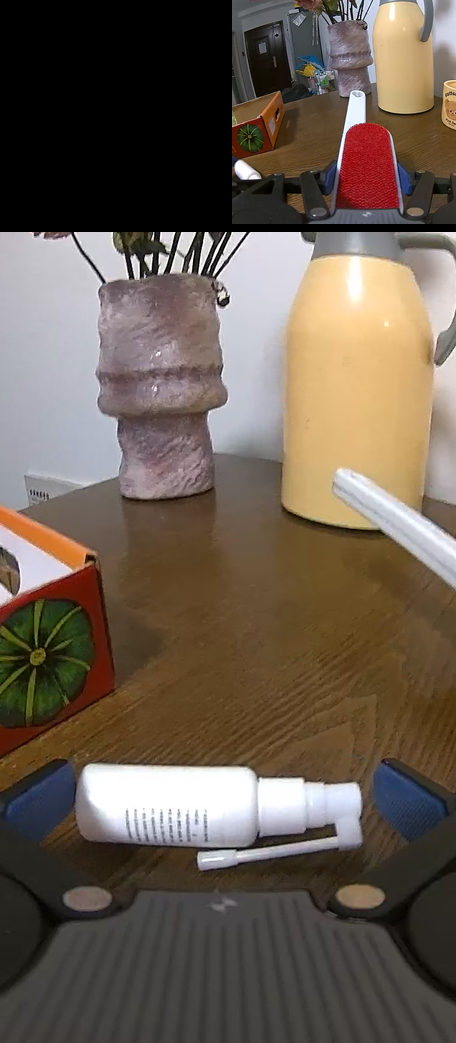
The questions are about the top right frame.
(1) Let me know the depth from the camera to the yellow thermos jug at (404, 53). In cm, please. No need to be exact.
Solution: Roughly 30 cm from the viewpoint.
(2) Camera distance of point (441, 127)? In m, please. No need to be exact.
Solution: Somewhere near 0.27 m.
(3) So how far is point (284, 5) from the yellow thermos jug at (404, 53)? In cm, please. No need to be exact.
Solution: ~479 cm
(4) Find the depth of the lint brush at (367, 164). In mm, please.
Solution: Somewhere near 116 mm.
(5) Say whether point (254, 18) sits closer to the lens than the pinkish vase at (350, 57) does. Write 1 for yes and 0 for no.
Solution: 0
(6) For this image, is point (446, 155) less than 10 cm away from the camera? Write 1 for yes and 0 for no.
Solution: 0
